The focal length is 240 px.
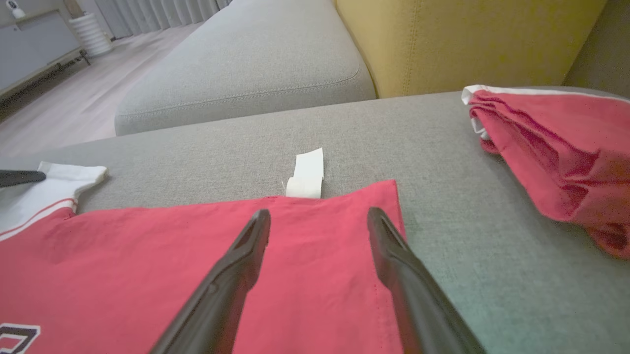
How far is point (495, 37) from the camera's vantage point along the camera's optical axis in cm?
34.1

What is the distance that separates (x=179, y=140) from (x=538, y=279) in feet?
1.126

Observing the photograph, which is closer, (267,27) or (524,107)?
(524,107)

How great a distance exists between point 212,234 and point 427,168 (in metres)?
0.169

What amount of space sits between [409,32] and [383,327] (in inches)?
16.17

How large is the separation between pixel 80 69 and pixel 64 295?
322.4 cm

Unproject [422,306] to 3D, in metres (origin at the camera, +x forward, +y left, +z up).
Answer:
(0.065, -0.029, -0.029)

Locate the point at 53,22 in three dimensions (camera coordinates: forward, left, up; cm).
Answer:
(195.2, 229.9, 153.5)

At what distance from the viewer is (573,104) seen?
0.183 m

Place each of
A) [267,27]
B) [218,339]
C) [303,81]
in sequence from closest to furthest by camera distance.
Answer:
1. [218,339]
2. [303,81]
3. [267,27]

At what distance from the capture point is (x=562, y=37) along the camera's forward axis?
339 mm

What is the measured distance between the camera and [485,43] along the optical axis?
0.347 meters

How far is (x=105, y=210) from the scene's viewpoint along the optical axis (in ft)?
0.633

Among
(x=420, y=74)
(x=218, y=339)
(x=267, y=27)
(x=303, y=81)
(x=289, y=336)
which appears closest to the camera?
(x=218, y=339)

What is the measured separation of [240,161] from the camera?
9.04 inches

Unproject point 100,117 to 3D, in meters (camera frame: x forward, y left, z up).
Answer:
(1.341, 1.225, 0.454)

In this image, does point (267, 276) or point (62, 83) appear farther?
point (62, 83)

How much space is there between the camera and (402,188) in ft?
0.592

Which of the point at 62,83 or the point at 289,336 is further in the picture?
the point at 62,83

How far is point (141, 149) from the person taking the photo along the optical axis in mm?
282

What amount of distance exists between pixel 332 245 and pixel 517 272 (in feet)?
0.343

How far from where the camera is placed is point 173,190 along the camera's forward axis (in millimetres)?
210

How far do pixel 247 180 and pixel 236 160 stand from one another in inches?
1.51
